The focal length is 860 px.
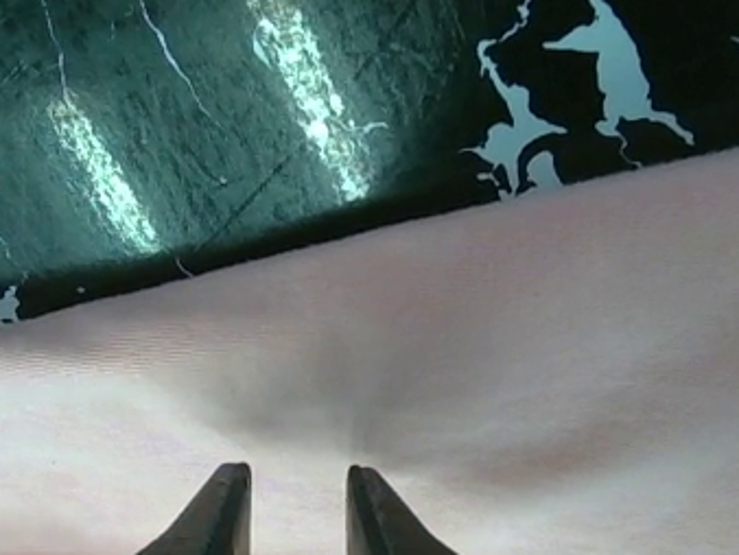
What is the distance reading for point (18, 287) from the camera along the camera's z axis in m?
0.160

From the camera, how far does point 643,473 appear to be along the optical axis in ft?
0.473

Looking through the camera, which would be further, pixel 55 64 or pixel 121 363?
pixel 121 363

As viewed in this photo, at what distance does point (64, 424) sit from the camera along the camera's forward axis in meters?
0.176

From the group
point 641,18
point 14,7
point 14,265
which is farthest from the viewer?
point 14,265

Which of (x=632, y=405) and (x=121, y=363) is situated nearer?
(x=632, y=405)

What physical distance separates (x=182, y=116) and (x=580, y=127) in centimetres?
5.9

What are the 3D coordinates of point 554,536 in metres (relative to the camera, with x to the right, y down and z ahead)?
(0.035, 0.049, 0.159)

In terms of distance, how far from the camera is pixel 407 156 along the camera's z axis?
127 mm

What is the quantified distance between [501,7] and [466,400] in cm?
6.4

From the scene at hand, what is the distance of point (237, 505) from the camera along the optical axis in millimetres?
126

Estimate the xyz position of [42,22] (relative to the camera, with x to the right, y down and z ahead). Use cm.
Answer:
(-5.0, -3.8, 13.1)

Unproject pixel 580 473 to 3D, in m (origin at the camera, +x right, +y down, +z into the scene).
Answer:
(0.036, 0.034, 0.148)

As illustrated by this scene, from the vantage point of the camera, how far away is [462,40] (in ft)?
0.383

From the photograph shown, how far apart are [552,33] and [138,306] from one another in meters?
0.085

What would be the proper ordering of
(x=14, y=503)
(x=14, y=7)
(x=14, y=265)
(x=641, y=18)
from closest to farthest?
(x=641, y=18), (x=14, y=7), (x=14, y=265), (x=14, y=503)

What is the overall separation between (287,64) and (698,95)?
0.179 ft

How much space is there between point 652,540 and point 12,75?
0.444ft

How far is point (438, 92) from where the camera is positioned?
121 millimetres

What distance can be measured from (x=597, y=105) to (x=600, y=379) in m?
0.043

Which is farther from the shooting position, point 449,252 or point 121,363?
point 121,363

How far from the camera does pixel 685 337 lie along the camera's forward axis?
129 millimetres

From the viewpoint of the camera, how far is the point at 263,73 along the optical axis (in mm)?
126
